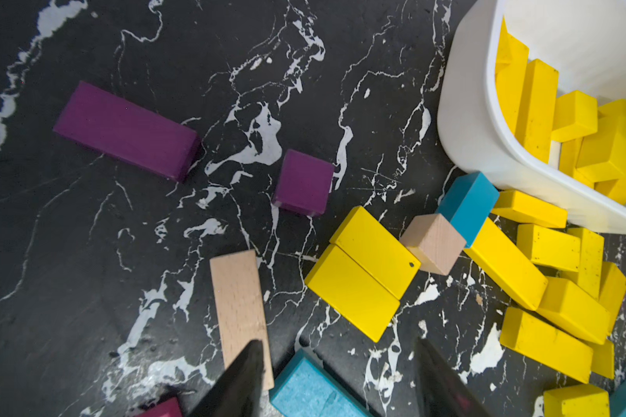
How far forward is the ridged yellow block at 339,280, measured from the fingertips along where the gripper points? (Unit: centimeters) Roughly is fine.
7 cm.

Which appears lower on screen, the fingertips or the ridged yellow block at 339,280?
The fingertips.

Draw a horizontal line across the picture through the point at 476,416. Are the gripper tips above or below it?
Above.

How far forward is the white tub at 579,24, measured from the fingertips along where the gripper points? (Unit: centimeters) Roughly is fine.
20 cm.

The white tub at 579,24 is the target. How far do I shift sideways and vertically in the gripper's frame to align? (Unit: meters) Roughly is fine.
0.20 m to the right and 0.12 m up.

